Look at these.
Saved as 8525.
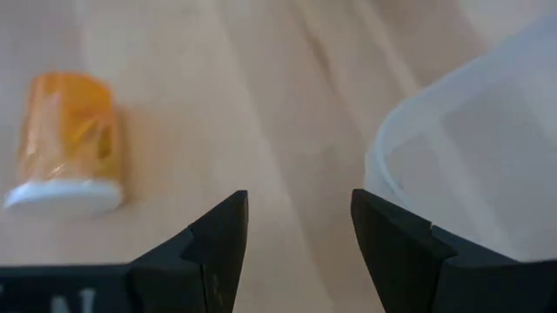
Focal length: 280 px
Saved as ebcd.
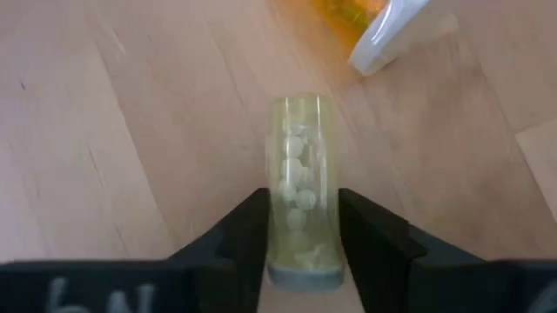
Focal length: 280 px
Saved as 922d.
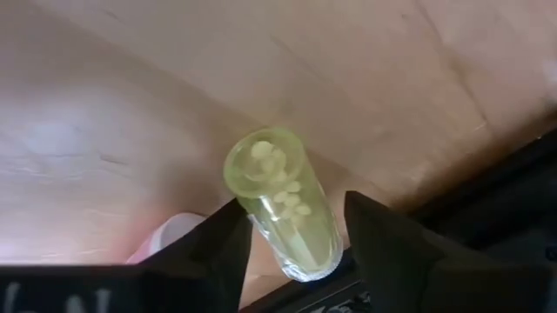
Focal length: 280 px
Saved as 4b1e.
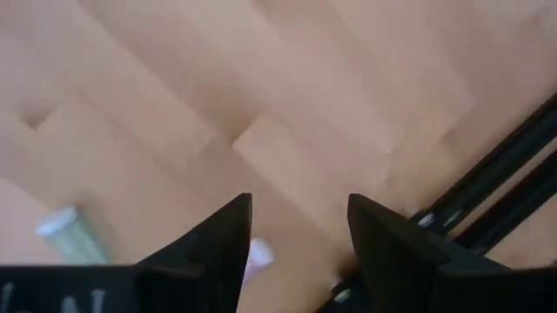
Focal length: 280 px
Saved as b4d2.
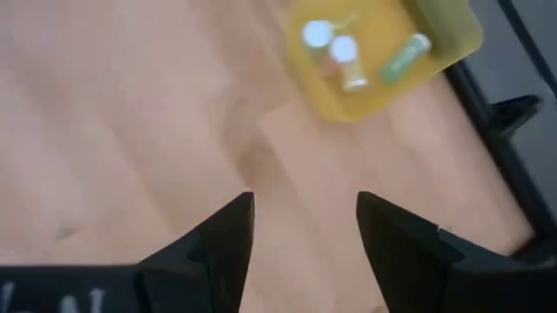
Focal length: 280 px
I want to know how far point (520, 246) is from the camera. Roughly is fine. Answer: About 15 in.
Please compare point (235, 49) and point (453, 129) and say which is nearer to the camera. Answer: Point (235, 49).
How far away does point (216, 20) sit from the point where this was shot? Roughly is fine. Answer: About 12 in.
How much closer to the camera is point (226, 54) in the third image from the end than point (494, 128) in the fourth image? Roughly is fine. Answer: 9 in.
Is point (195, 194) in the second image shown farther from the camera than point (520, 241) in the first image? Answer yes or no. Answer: No.
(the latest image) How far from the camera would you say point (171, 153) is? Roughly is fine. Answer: About 12 in.
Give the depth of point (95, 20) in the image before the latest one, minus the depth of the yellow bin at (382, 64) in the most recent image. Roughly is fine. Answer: -6 in.
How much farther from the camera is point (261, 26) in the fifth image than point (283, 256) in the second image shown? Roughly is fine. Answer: 9 in.
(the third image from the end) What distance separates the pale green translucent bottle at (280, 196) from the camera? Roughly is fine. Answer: About 3 in.
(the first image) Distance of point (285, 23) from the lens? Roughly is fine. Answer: About 7 in.
